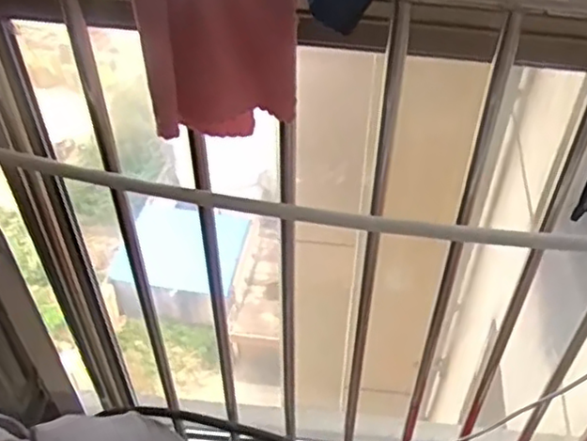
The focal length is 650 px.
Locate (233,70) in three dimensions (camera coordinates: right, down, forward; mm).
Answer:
(-60, -154, 731)

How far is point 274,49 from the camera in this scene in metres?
0.72

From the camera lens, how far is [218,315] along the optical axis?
1.01 meters

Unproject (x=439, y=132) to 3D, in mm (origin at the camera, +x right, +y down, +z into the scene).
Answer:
(293, -171, 1316)

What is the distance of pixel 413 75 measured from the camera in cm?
124.0

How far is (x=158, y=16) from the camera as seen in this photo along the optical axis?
684mm

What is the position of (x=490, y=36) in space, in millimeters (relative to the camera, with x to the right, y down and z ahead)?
(218, -198, 733)

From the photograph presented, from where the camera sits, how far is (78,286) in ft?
3.20

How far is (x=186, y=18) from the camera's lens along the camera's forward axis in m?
0.68

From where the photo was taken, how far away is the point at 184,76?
28.69 inches

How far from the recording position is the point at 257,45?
0.71 m

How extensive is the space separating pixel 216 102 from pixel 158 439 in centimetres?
49.5

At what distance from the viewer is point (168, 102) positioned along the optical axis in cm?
74.8
